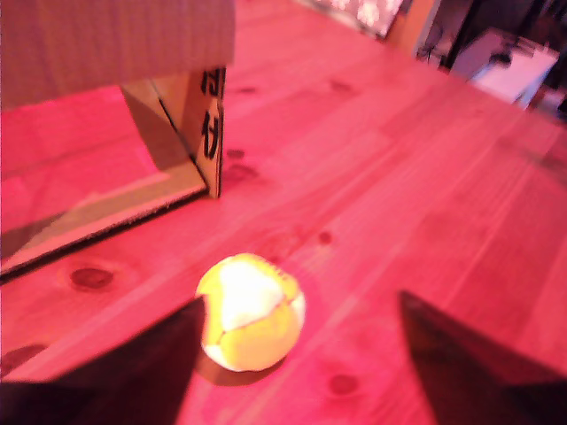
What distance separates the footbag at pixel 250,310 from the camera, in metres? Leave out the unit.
0.187
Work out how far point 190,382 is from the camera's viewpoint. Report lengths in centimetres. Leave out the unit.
11.3
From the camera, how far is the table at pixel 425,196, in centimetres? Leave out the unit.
33.0
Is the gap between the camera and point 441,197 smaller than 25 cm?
nope
